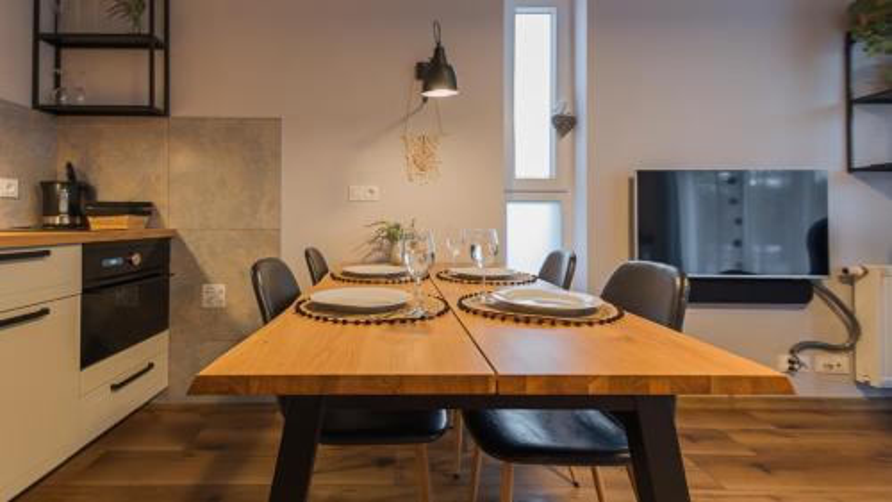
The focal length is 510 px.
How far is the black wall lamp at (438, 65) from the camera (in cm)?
235.1
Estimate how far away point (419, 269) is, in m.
1.17
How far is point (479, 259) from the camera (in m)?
1.50
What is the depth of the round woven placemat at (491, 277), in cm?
180.3
